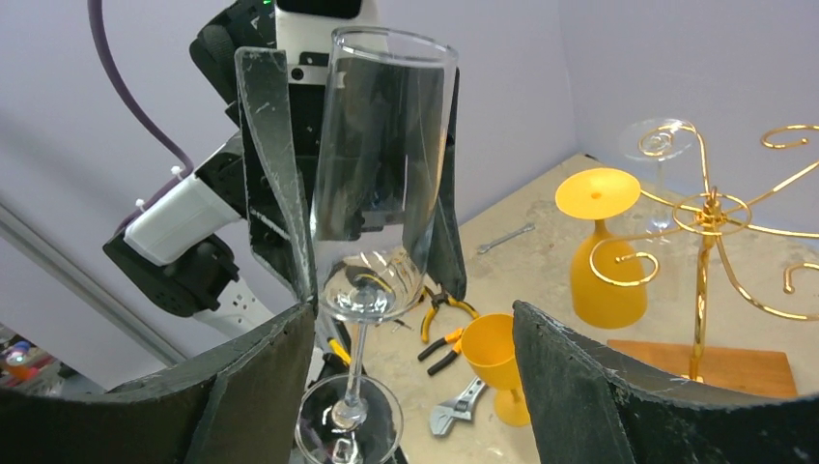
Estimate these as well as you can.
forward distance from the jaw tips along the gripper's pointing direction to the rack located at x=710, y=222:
17.4 centimetres
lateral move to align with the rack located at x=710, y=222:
right by 25.8 centimetres
